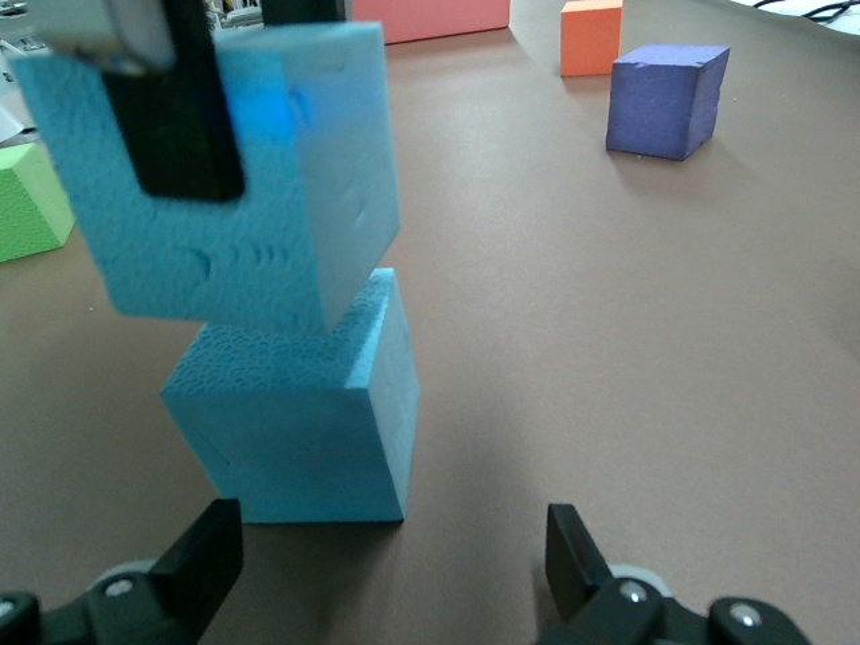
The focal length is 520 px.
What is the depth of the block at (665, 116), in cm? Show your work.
Actual size ~ 7.9 cm
Endpoints: (662, 157), (672, 44)
Size in pixels = sqrt((672 - 662)**2 + (157 - 44)**2) = 113 px
Depth = focal length * actual size / size in pixels = 520 * 7.9 / 113 = 36.4 cm
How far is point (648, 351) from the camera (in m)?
0.224
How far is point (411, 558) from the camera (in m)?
0.164
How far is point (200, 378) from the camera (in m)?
0.146
